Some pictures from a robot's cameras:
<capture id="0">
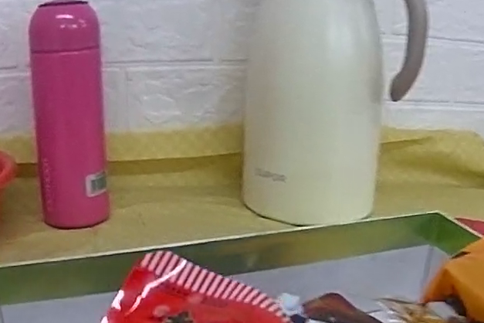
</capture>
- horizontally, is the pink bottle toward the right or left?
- left
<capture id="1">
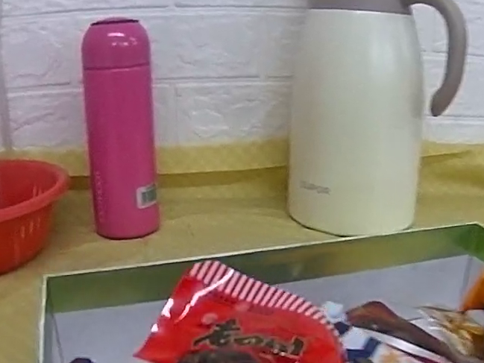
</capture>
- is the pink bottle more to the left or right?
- left
